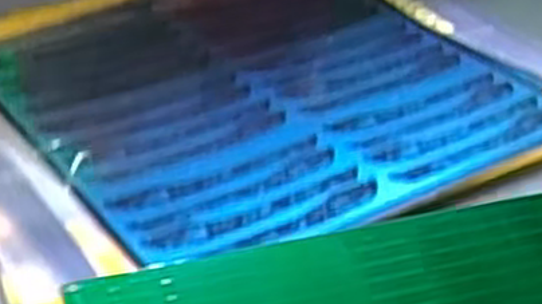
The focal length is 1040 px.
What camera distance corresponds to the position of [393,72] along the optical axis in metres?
1.014

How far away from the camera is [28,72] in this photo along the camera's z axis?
100.3 centimetres

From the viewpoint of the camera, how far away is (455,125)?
0.948m

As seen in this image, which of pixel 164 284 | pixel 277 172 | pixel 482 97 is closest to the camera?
pixel 164 284

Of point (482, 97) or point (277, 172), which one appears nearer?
point (277, 172)

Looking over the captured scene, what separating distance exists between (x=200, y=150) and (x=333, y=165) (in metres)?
0.115

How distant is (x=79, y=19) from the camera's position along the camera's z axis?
3.601ft

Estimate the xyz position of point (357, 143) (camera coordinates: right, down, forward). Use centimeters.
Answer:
(7.6, -0.7, 91.7)

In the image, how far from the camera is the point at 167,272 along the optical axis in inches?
24.83

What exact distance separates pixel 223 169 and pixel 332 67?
20.7 centimetres

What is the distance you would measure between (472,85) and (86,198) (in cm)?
40.1

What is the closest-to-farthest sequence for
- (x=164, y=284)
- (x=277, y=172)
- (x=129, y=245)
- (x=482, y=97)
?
(x=164, y=284)
(x=129, y=245)
(x=277, y=172)
(x=482, y=97)

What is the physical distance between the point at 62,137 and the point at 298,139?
206mm

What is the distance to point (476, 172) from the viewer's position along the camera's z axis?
89.2 centimetres

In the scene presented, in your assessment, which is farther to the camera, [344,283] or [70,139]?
[70,139]

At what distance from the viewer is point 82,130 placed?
918 millimetres

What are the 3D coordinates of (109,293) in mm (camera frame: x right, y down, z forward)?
(-95, 83, 610)

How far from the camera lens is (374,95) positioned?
0.978 m

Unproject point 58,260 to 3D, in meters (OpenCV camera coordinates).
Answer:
(-0.160, 0.082, 0.780)

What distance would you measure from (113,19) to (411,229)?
53.0 centimetres

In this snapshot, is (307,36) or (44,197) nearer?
(44,197)

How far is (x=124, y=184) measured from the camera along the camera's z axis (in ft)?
2.802

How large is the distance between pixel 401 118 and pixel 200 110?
0.184m
